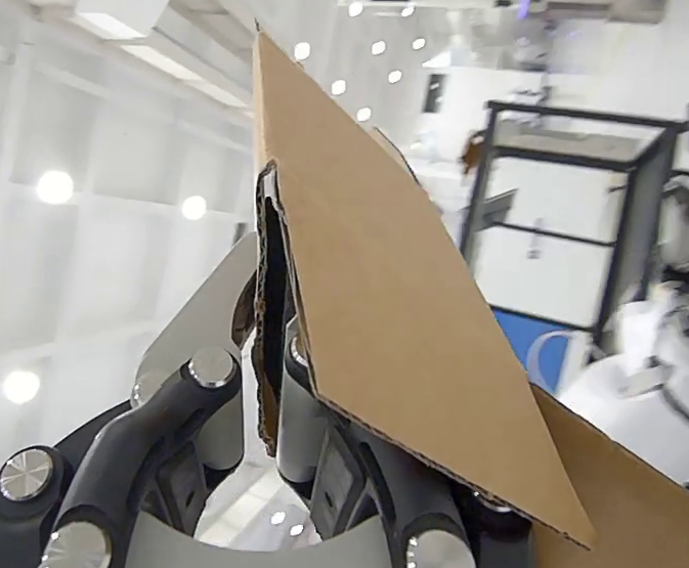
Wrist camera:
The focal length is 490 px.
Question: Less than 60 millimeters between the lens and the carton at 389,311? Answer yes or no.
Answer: No.

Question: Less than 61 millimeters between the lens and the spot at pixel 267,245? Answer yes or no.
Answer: No.

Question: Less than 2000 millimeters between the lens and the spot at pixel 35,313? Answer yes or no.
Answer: No.

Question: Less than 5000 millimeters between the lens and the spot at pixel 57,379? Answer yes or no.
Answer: Yes.

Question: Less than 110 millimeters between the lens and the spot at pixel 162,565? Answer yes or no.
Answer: Yes.

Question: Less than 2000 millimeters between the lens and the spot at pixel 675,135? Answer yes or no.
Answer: Yes.

